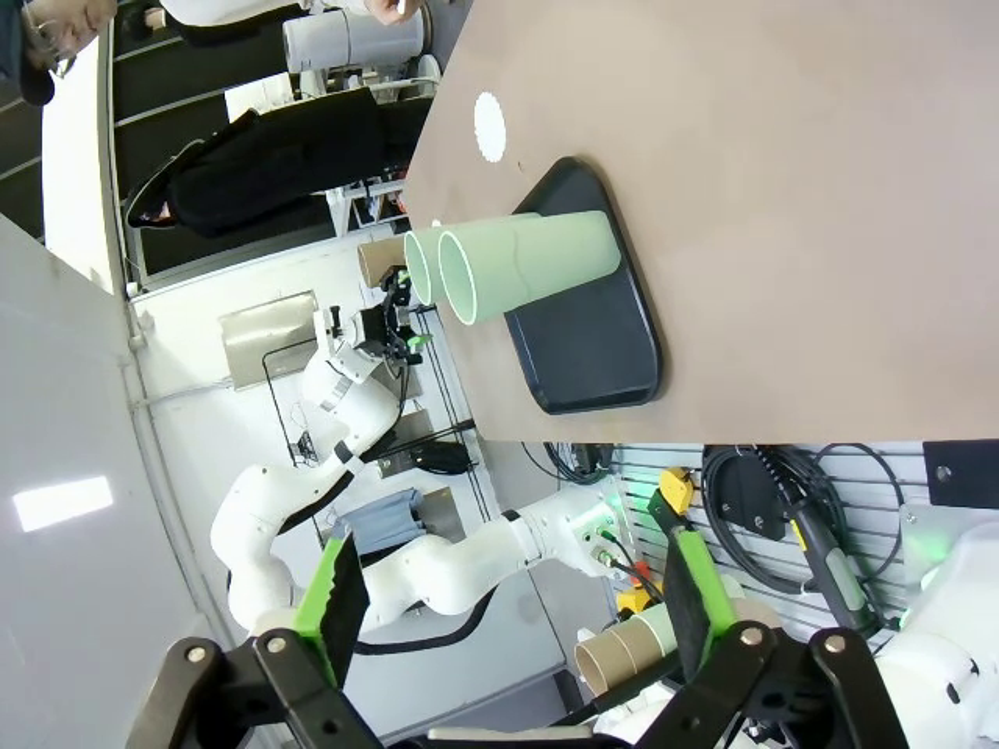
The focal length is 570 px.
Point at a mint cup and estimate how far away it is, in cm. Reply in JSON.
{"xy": [501, 266], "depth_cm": 47.2}
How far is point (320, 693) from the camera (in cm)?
8.7
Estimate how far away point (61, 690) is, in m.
1.456
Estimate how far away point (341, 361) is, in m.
0.864
